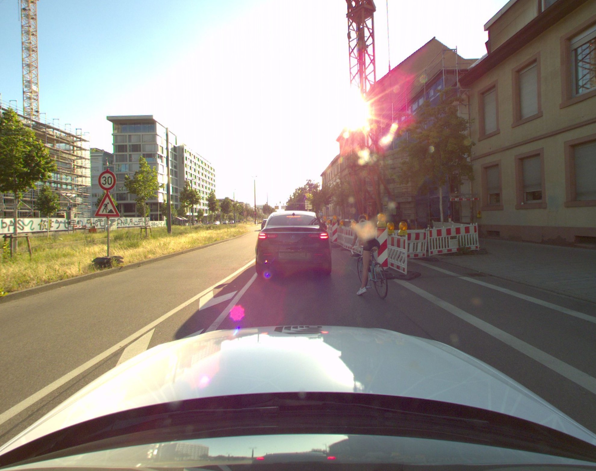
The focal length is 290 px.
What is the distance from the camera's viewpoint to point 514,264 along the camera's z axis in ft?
27.9

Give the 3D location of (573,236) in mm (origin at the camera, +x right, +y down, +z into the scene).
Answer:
(9707, -10, 10464)

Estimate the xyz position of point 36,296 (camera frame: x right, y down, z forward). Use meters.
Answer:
(-5.28, 1.19, 5.91)

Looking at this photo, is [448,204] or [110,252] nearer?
[110,252]

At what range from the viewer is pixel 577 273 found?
23.1 ft

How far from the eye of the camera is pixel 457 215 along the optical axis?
59.6 ft

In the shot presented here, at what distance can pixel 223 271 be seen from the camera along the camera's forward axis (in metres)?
8.46

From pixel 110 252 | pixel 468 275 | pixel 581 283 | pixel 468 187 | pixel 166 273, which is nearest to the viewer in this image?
pixel 581 283

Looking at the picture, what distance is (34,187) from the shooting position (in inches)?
431

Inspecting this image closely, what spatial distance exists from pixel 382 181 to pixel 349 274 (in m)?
8.84

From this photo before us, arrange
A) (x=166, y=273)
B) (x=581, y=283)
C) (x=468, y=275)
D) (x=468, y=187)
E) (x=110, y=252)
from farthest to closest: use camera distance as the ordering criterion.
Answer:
(x=468, y=187)
(x=110, y=252)
(x=166, y=273)
(x=468, y=275)
(x=581, y=283)

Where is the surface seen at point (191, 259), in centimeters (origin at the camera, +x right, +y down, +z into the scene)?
(-396, 86, 1083)

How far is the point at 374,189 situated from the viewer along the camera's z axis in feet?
56.8

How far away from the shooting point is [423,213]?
708 inches

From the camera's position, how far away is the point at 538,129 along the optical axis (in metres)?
11.5

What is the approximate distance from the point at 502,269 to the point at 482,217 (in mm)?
8334

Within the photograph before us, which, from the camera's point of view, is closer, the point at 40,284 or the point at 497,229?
the point at 40,284

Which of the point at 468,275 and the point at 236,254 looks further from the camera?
the point at 236,254

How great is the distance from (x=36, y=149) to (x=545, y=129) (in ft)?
63.6

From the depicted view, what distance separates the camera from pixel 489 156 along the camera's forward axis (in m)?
14.3

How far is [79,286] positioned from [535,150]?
1602 cm

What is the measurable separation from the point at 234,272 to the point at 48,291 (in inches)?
160

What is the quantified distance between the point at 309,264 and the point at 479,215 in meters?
11.6
